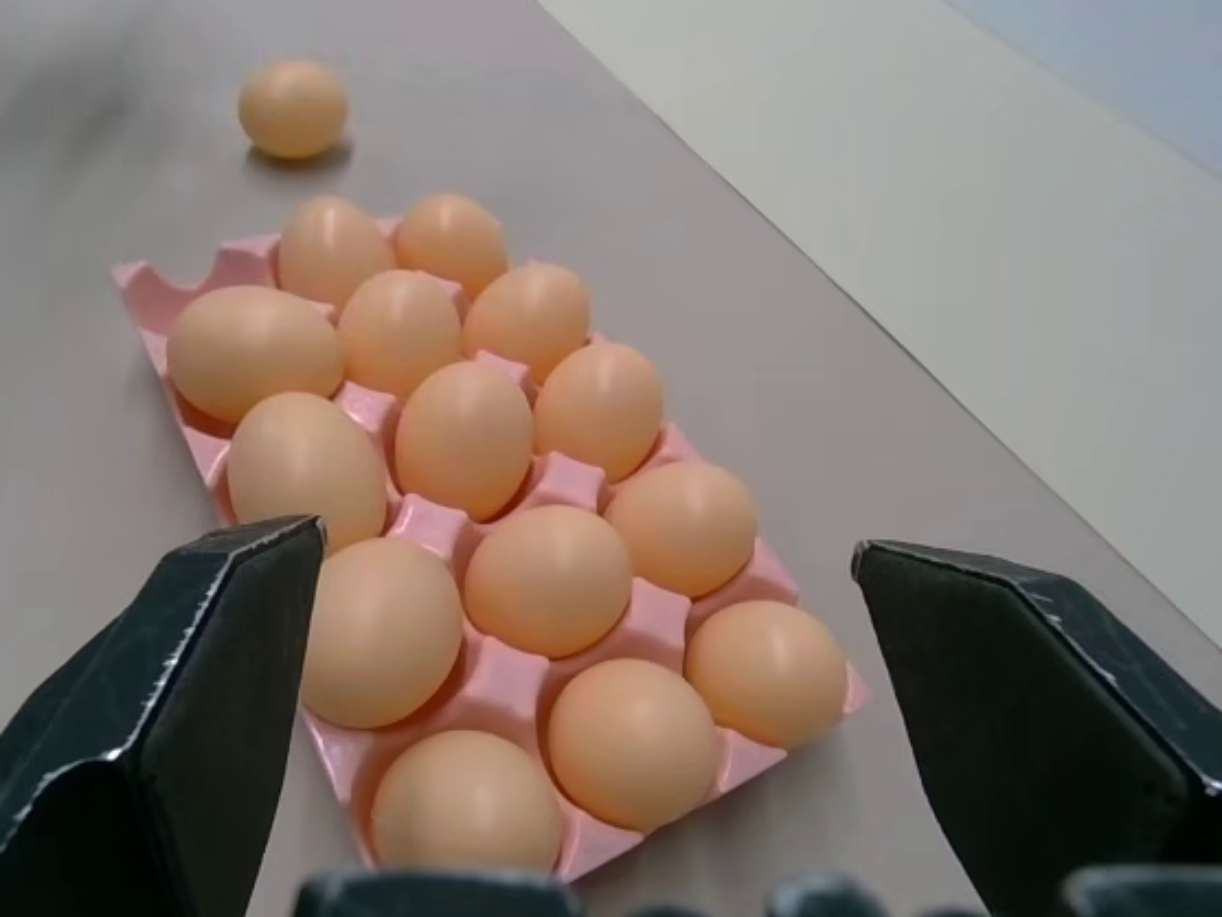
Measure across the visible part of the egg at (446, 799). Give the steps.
True span ≈ 4.0 cm
Opposite edges: (376, 797), (558, 803)
Span in pixels = √((558 − 376)² + (803 − 797)²) = 182 px
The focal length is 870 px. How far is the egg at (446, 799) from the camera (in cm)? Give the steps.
Distance from the camera = focal length × true span ÷ span in pixels = 870 × 4.0 ÷ 182 = 19.1 cm
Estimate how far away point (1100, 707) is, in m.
0.063
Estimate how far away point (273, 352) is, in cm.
25.0
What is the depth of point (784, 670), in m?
0.220
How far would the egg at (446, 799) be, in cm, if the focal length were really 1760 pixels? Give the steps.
Distance from the camera = focal length × true span ÷ span in pixels = 1760 × 4.0 ÷ 182 = 38.7 cm
